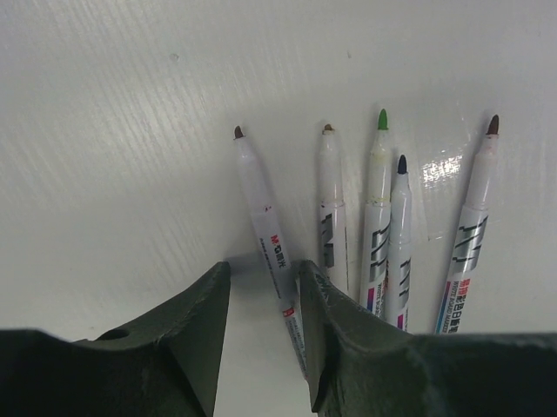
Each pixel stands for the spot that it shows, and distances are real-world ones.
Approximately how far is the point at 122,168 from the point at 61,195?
0.094 feet

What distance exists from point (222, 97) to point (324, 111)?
0.037 m

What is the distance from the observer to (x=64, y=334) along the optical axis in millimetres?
163

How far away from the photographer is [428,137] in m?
0.129

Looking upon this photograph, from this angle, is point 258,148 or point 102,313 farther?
point 102,313

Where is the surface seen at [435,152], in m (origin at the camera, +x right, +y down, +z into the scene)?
(0.059, -0.023, 0.131)

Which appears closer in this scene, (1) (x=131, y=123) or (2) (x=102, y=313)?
(1) (x=131, y=123)

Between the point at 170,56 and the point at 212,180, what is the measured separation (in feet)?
0.151

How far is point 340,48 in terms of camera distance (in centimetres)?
11.6

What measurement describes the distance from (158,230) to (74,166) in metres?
0.040

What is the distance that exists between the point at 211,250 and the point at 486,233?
12.0cm

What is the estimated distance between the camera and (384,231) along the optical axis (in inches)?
5.41

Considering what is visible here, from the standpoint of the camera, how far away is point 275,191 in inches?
5.35

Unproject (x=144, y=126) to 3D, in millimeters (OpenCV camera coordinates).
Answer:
(-51, -32, 125)

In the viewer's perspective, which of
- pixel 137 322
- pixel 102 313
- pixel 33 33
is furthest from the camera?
pixel 102 313

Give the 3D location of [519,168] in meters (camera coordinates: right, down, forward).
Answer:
(0.095, -0.018, 0.135)

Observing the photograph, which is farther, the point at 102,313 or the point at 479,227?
the point at 102,313

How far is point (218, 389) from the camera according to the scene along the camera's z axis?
18.0 cm

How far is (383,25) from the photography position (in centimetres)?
11.3

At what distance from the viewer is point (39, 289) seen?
0.152 m

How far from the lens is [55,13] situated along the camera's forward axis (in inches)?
4.31

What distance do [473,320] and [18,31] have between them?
0.221m

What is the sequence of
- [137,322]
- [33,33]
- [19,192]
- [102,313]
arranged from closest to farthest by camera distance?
1. [137,322]
2. [33,33]
3. [19,192]
4. [102,313]
